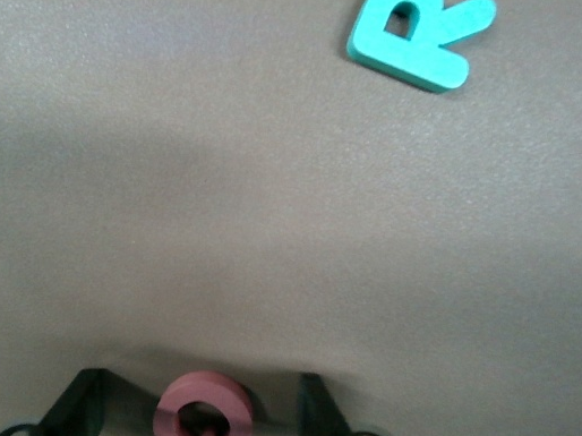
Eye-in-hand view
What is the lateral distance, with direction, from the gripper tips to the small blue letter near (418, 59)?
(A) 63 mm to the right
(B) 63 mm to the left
(A)
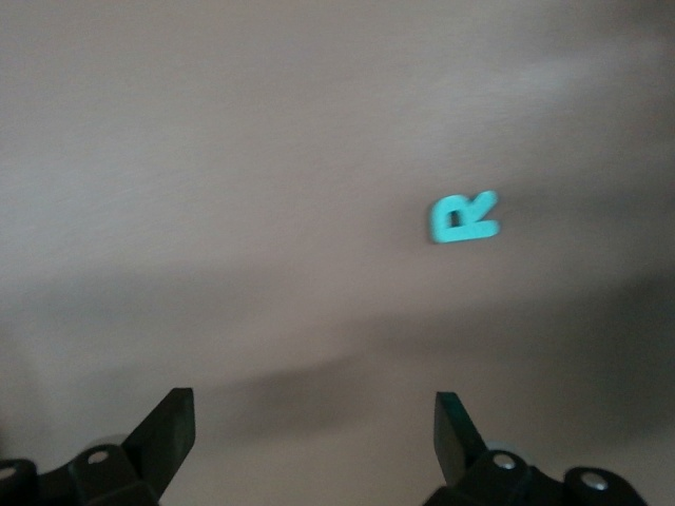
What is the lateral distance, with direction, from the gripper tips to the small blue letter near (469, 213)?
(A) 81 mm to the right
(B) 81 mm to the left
(A)
